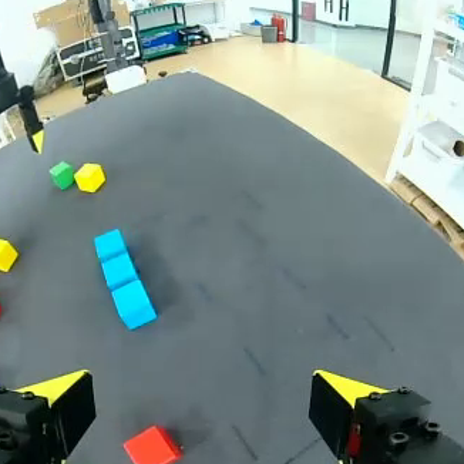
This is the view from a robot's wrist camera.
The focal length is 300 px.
width check, the blue cube at x=133, y=302 vs 1 centimeter: is it wider
Yes or no?
Answer: yes
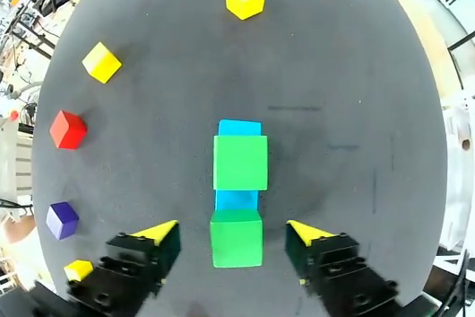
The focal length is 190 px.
width check, the green cube at x=240, y=155 vs 4 centimeters: is it wider
Yes or no?
Answer: no
